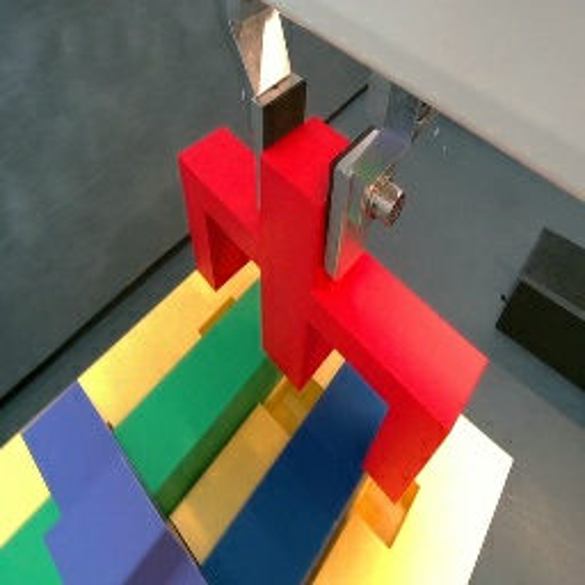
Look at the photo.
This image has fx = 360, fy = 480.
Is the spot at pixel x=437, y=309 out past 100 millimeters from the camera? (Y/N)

Y

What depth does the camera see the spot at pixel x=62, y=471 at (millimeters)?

approx. 164 millimeters

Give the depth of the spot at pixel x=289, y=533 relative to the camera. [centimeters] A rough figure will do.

approx. 16 centimeters

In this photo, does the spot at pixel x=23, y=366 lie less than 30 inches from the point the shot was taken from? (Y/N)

Y

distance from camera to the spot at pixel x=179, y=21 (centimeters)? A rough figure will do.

approx. 37 centimeters

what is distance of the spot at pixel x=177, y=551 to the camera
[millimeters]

approx. 136 millimeters

